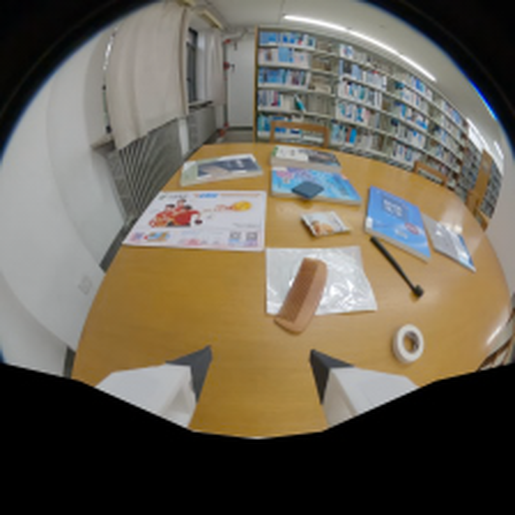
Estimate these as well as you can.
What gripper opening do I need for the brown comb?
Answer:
46 millimetres
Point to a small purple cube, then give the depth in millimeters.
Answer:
no small purple cube visible
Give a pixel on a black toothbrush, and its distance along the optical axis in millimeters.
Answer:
(396,267), 338 millimetres
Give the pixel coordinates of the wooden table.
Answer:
(173,323)
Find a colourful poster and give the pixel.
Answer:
(196,221)
